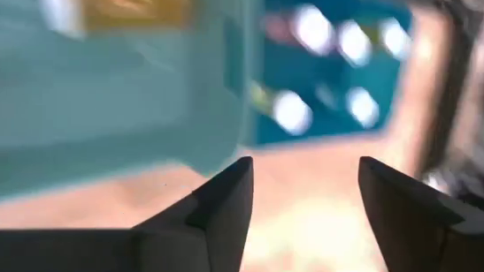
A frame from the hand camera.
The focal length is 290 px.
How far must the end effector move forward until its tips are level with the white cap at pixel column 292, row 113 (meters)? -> Roughly 0.112 meters ahead of the tips.
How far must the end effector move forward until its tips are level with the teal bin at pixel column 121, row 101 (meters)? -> Roughly 0.099 meters ahead of the tips.
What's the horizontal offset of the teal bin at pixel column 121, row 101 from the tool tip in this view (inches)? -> 4.9 inches left, more or less.
